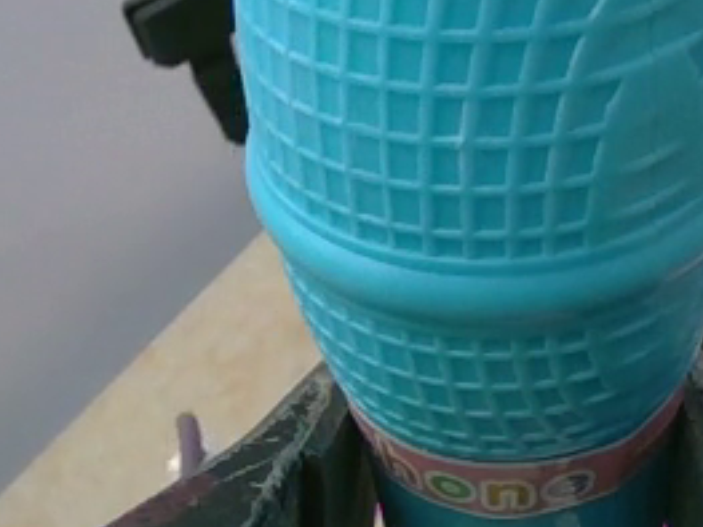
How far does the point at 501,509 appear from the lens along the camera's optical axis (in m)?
0.11

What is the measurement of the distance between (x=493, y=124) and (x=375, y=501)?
0.06 m

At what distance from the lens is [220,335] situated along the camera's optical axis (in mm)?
856

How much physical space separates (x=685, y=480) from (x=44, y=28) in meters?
0.80

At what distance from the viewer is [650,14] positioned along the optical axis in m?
0.08

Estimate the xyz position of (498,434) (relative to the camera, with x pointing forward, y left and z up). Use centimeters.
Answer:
(10.2, -1.3, -1.5)

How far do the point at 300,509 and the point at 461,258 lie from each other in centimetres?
2.8

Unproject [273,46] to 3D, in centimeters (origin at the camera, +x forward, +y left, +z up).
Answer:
(8.5, 0.5, 1.6)

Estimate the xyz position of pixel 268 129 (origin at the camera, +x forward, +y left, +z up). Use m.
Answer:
(0.092, 0.006, 0.010)

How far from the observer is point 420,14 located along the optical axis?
0.08 metres

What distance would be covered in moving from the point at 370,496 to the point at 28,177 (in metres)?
0.78

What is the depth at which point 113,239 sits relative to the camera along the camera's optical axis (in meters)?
0.92

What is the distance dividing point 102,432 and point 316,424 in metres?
0.76

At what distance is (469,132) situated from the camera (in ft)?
0.26

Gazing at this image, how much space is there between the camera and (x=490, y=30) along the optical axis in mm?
75

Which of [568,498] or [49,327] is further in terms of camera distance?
[49,327]

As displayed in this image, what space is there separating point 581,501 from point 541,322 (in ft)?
0.09

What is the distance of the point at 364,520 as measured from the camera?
0.13m

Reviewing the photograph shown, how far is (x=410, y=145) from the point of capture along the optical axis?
8.2cm
